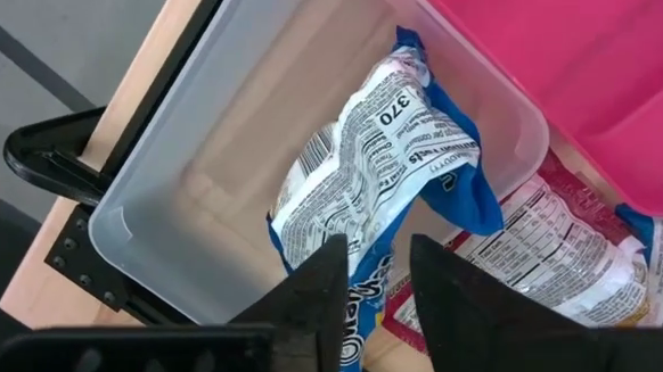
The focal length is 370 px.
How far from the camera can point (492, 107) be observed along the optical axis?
186mm

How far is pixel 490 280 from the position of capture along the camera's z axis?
73 mm

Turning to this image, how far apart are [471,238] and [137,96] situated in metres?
0.202

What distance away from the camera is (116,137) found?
0.226 metres

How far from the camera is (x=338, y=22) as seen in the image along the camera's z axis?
18.6 cm

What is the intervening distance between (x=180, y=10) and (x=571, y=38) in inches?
7.67

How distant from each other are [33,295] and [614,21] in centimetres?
42.8

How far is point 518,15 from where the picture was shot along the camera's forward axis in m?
0.171

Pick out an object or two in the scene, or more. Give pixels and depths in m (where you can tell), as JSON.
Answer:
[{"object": "clear bin", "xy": [173, 148]}, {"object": "blue packet", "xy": [376, 158], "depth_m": 0.129}, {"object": "red packet", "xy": [559, 261], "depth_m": 0.170}]

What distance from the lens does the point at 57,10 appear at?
104.3 cm

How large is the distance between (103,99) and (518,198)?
124.5 centimetres

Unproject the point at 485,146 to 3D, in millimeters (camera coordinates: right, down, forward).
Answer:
(83, -22, 195)

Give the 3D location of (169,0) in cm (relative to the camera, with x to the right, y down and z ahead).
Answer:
(-8.3, -9.6, 19.2)

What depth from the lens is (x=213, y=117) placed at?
0.218m

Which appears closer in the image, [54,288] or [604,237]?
[604,237]

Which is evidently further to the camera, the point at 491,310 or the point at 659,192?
the point at 659,192

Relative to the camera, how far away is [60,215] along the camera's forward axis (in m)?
0.258

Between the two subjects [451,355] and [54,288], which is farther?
[54,288]
